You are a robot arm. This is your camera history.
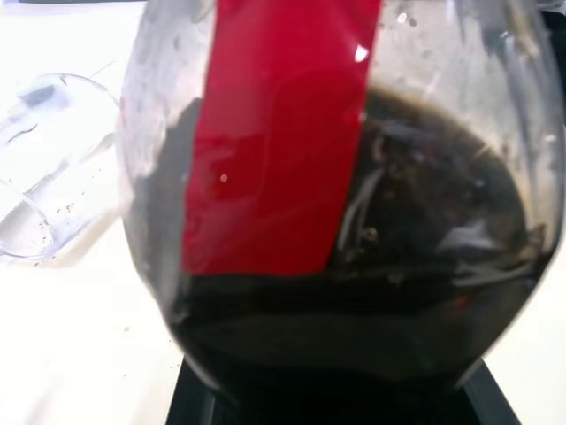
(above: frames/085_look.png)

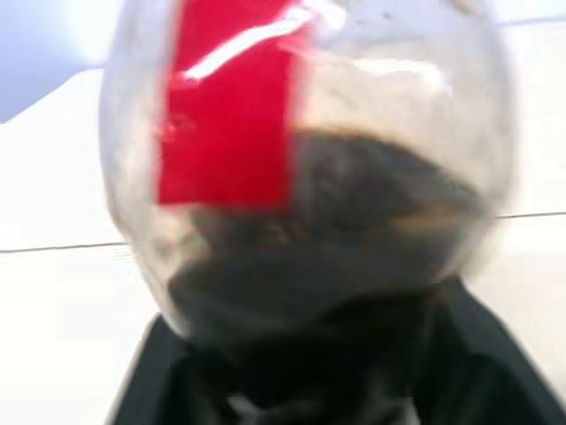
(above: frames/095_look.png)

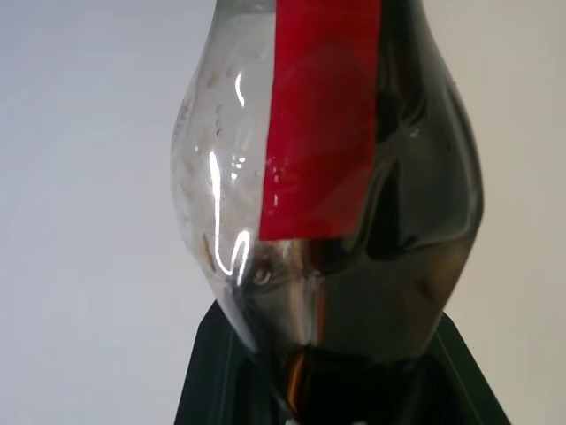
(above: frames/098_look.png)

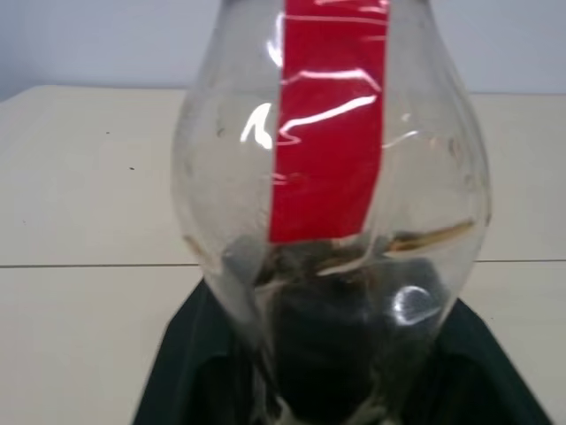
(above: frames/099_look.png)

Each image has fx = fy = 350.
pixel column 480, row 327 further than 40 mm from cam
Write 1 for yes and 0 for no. 1
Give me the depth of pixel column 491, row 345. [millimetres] 70
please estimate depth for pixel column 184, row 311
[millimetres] 71
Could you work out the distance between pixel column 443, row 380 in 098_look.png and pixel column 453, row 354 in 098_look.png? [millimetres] 6
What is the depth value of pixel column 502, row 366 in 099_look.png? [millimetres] 64
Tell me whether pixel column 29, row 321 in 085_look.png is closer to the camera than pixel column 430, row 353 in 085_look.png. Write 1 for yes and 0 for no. 0
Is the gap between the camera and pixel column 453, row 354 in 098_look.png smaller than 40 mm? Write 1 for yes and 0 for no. 0
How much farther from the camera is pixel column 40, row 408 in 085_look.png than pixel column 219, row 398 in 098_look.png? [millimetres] 84
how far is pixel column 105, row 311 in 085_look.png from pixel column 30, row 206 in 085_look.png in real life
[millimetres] 119
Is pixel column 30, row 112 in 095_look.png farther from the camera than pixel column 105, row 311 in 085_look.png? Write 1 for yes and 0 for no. 1
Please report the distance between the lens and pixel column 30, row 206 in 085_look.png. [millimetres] 238
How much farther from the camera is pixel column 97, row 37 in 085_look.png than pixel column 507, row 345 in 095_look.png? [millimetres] 430
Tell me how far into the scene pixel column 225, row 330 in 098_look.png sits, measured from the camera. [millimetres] 66
